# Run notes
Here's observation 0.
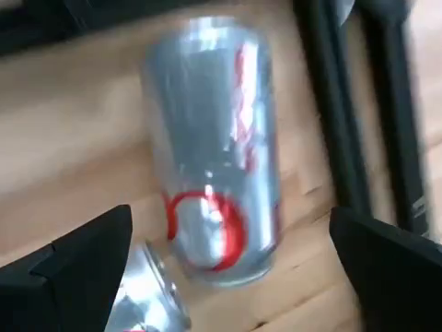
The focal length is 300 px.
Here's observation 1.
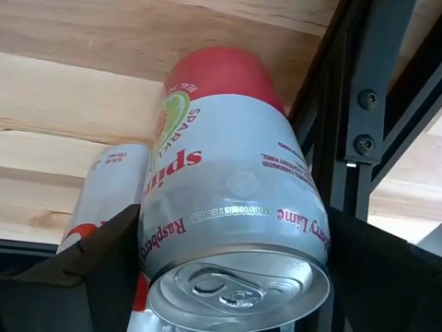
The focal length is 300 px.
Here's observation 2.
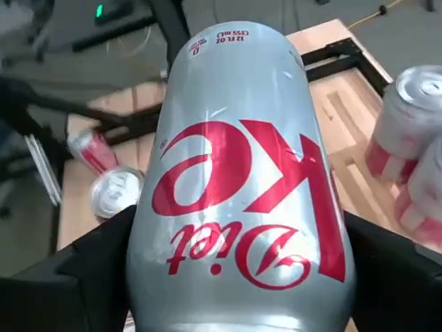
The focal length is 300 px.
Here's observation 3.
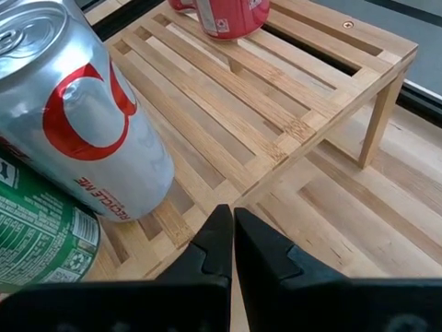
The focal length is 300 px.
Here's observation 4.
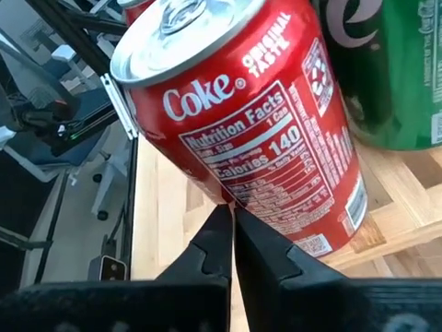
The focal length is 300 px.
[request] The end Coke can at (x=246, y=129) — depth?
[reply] 3.1 inches.
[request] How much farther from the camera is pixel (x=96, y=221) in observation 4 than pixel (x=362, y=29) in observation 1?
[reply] 72.3 inches.
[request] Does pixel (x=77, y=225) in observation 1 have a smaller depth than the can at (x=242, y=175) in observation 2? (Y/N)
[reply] N.
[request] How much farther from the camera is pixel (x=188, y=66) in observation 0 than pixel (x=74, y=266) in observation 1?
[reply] 2.9 inches.
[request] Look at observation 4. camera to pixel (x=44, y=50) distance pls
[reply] 107.0 inches.
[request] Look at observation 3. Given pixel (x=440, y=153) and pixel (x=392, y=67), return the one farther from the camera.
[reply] Pixel (x=440, y=153).
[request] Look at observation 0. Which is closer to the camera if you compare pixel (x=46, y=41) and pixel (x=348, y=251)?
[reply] Pixel (x=348, y=251).
